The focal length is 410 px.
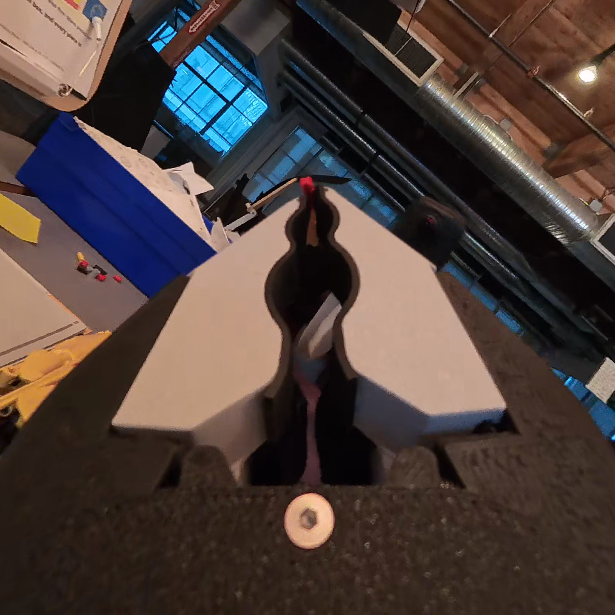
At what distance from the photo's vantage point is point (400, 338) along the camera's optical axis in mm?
81

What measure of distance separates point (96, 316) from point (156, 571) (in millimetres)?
391

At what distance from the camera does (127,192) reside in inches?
19.57

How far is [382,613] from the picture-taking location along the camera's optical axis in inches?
1.94

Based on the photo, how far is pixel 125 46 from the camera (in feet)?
2.143

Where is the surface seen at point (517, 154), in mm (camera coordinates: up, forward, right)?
(1426, 3419, 1897)

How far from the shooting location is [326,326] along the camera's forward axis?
19.0 cm

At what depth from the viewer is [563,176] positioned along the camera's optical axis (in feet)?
12.894

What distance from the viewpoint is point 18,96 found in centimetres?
340.7

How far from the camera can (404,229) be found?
0.295 metres

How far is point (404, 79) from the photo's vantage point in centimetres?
330.1

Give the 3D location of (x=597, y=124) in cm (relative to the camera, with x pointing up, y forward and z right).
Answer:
(165.7, 329.2, 256.8)

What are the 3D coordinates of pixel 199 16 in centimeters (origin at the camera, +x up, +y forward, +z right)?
(308.7, 380.3, -112.0)
